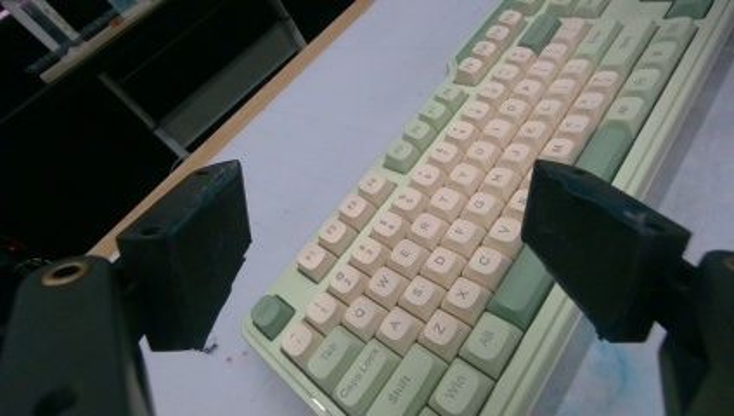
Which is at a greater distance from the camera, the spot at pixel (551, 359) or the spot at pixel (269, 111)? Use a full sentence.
Ranking the spot at pixel (551, 359) and the spot at pixel (269, 111) by depth, the farther comes out as the spot at pixel (269, 111).

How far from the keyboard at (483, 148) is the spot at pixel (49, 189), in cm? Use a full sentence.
Taking depth into account, the spot at pixel (49, 189) and the keyboard at (483, 148) are 176.9 centimetres apart.

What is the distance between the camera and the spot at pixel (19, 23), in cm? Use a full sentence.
The spot at pixel (19, 23) is at a depth of 99.6 centimetres.

